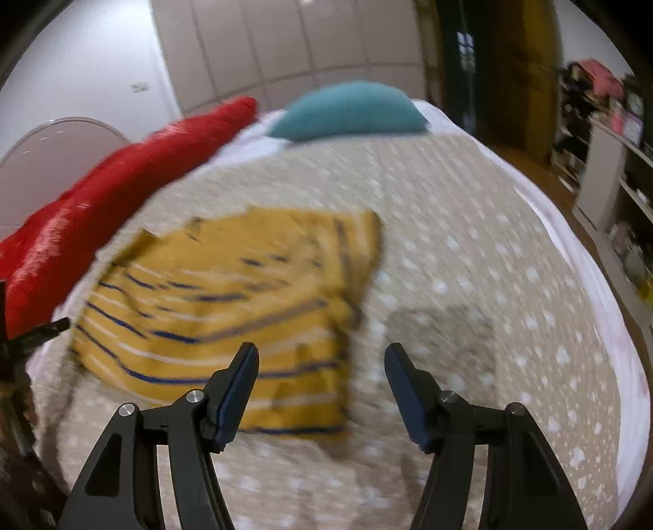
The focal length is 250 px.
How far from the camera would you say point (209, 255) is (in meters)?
0.309

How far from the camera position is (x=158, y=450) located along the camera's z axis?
0.150m

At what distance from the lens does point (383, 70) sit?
4.522ft

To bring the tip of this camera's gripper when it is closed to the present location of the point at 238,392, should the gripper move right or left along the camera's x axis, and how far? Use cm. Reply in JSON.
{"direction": "left", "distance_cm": 3.2}

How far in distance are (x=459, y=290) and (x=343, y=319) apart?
11.7 cm

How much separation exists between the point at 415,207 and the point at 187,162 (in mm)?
722

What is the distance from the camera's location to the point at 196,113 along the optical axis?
5.695 feet

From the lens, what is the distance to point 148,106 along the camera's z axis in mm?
1302

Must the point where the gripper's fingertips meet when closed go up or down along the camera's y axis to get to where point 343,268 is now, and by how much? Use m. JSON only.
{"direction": "up", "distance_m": 0.047}

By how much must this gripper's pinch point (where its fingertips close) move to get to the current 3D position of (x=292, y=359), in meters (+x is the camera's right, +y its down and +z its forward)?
(-0.023, 0.022, 0.048)

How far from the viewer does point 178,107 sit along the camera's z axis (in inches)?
65.36

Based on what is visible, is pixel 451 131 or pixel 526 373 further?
pixel 451 131

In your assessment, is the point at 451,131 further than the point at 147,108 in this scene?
No

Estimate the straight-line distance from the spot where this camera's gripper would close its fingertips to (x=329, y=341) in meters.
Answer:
0.052

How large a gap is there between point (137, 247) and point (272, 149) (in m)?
0.471

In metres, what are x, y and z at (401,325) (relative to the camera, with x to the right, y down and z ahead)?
(0.067, 0.039, 0.202)

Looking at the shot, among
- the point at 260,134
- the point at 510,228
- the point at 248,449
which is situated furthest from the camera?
the point at 260,134

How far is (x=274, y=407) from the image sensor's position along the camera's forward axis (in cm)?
16.0

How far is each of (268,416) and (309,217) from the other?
0.227 meters

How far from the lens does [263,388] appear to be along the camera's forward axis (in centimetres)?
17.0

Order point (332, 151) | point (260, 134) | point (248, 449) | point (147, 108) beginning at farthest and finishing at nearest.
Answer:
point (147, 108) > point (260, 134) > point (332, 151) > point (248, 449)

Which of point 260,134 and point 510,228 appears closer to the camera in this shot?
point 510,228

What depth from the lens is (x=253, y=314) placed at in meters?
0.207

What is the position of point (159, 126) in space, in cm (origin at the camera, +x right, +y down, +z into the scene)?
(-138.9, -131.1, 150.1)

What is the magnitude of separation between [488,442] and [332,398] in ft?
0.396

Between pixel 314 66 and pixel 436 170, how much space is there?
5.965 ft

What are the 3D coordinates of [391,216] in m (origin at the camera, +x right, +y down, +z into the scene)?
(0.089, -0.082, 0.306)
